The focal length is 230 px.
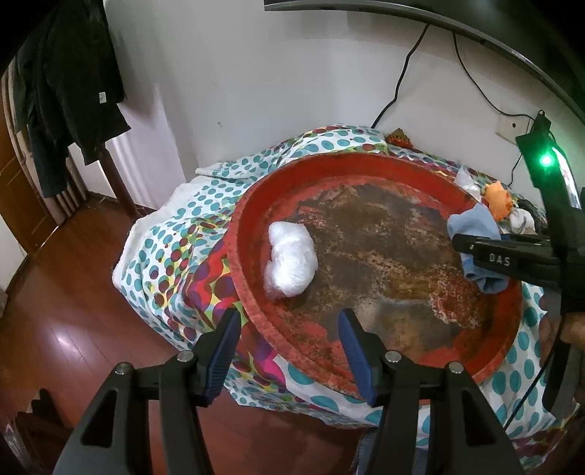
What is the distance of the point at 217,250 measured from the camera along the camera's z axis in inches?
9.25

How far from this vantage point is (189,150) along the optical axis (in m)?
0.722

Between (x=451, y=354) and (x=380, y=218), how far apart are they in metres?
0.180

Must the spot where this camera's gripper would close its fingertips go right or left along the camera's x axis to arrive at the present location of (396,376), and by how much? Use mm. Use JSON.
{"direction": "right", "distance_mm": 37}

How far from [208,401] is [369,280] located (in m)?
0.178

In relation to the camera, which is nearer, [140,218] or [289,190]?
[289,190]

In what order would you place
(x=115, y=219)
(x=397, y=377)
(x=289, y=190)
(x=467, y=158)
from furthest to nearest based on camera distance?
(x=115, y=219)
(x=467, y=158)
(x=289, y=190)
(x=397, y=377)

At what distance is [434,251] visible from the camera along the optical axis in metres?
0.223

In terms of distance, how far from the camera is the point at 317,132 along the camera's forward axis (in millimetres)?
412

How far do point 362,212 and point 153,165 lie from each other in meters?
1.020

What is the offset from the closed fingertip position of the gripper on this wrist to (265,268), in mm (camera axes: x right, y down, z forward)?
(-19, -22, 57)

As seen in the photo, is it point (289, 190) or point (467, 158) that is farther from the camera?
point (467, 158)

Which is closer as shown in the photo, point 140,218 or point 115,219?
point 140,218

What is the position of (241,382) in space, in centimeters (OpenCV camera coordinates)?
(-6.6, 18.0, 26.9)

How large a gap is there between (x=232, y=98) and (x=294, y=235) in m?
0.555

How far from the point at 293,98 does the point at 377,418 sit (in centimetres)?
61.1

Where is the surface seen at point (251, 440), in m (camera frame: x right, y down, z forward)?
(-0.123, 0.619, 0.536)

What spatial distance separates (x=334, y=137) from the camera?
1.256 ft

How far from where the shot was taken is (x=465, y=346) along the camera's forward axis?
0.479 feet

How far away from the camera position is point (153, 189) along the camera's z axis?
1.024m

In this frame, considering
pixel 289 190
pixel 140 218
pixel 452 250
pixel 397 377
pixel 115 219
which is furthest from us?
pixel 115 219

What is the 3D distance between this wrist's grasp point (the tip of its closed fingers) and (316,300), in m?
0.067

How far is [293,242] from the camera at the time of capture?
185mm

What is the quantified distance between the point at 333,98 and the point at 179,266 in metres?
0.487

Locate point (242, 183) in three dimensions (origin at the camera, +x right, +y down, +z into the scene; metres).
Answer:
(-0.128, -0.189, 0.589)

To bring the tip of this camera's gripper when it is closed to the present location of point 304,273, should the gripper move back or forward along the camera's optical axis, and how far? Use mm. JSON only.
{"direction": "forward", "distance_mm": 41}

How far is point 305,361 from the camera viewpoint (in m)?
0.122
